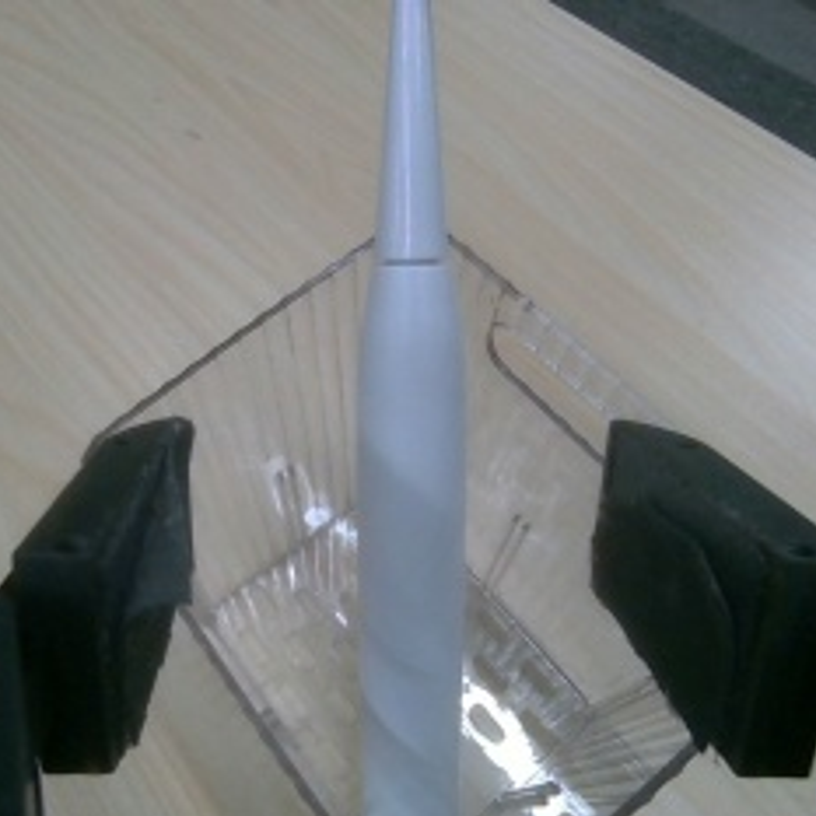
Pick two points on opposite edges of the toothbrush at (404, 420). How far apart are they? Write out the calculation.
Actual size ≈ 2.1 cm
Opposite edges: (358, 420), (464, 420)
Size in pixels = 464 - 358 = 106 px
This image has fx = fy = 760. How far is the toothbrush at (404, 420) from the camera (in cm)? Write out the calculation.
Depth = focal length * actual size / size in pixels = 760 * 2.1 / 106 = 15.1 cm
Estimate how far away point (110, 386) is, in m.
0.28
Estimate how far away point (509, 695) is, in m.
0.23
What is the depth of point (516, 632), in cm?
23.4
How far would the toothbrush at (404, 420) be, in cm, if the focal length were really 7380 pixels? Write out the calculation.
Depth = focal length * actual size / size in pixels = 7380 * 2.1 / 106 = 146.2 cm
